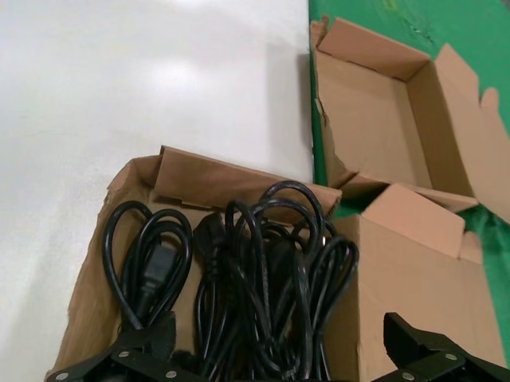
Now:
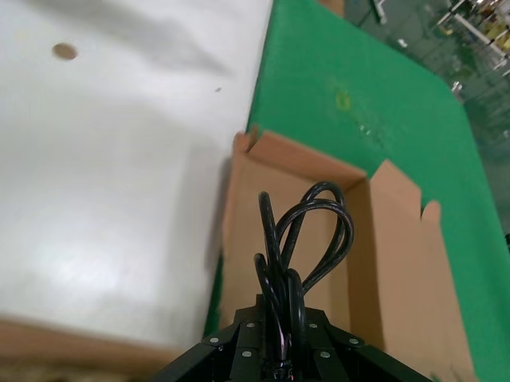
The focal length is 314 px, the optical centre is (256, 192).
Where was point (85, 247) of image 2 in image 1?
[202, 125]
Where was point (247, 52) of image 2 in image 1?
out of view
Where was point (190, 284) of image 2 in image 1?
[293, 154]
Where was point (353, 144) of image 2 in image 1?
[406, 41]
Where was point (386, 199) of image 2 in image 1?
[450, 80]
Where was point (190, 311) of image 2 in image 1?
[298, 175]
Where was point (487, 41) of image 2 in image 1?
out of view
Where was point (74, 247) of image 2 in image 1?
[194, 125]
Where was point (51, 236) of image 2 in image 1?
[173, 117]
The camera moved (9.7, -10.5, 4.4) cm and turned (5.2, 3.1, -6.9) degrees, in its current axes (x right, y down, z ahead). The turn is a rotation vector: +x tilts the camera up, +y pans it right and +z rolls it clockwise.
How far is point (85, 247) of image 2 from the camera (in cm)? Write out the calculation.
Same point in image 1: (202, 125)
Lens distortion: small
With the camera's turn undone = (202, 125) rotated by (-5.2, -3.1, 6.9) degrees = (192, 147)
Parallax in x = 192 - 85 = 107 px
Pixels from centre = 192 - 256 = -64 px
Depth = (focal length · move right - pixels from centre · move ahead) / parallax = (314 · 9.7 - (-64) · 4.4) / 107 = (3045.8 - (-281.6)) / 107 = 3327.4 / 107 = 31.1 cm
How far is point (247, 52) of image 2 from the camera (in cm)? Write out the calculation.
Same point in image 1: out of view, so can't triangulate
Depth by eye ≈ 54.4 cm
